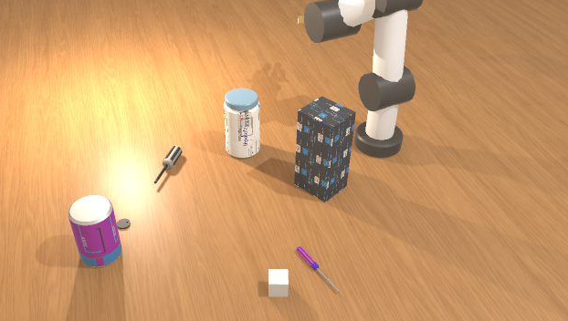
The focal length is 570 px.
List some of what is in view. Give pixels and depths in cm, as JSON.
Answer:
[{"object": "screwdriver", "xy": [312, 264], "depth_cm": 99.2}, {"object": "cube", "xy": [278, 283], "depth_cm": 92.8}, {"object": "box", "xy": [323, 148], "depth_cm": 106.4}, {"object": "can", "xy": [95, 230], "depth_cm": 92.8}]

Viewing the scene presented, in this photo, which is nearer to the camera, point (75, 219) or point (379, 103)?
point (75, 219)

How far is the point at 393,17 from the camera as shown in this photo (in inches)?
43.26

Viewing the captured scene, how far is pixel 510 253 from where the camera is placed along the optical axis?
1041 mm

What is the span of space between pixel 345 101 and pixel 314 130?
40.2 centimetres

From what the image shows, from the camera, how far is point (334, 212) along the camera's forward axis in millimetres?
1115

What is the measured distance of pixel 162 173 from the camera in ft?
3.846

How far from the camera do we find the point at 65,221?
1.073 meters

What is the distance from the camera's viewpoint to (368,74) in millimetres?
1175

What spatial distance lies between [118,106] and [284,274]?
694mm

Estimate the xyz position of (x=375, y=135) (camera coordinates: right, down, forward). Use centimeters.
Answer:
(19.9, -5.4, 124.7)

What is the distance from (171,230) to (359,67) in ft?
2.539

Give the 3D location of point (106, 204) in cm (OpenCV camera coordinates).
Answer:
(-30.1, 7.5, 95.2)

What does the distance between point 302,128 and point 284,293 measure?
12.44 inches

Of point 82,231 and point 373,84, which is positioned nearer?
point 82,231

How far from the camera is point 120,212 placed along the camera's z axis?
1097 millimetres

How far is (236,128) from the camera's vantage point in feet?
3.904
